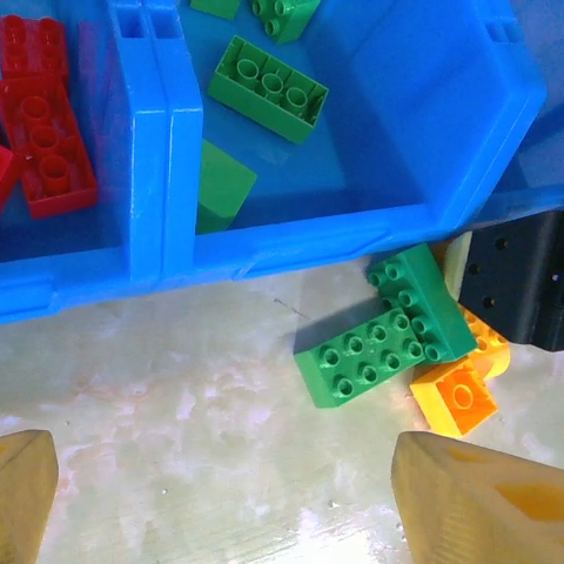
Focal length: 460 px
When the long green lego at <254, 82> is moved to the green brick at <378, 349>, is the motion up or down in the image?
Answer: Down.
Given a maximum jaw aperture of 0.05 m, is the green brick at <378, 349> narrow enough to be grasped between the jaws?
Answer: Yes.
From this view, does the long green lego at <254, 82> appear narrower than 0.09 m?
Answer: Yes.
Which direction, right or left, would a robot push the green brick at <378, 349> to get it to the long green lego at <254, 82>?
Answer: Left.
